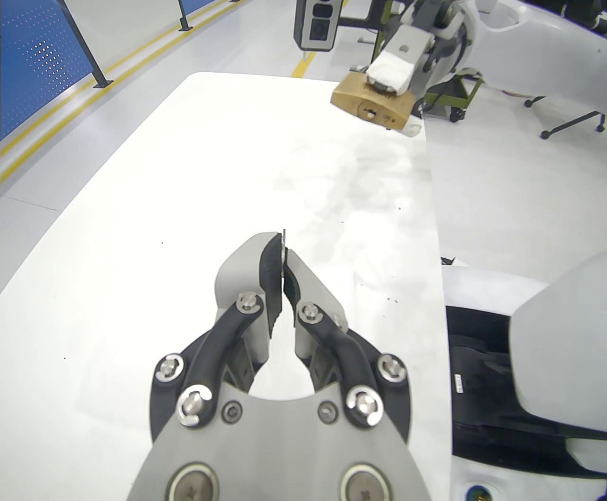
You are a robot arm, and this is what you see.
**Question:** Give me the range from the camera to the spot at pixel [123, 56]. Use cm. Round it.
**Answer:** Around 193 centimetres.

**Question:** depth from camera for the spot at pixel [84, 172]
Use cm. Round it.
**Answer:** Around 131 centimetres.

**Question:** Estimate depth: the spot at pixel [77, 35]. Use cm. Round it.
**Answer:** Around 148 centimetres.

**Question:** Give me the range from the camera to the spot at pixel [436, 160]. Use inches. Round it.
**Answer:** Around 51 inches.

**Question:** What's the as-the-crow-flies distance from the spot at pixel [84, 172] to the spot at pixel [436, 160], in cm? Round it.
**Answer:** Around 212 centimetres.

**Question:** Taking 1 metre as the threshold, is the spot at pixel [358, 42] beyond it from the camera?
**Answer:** Yes.

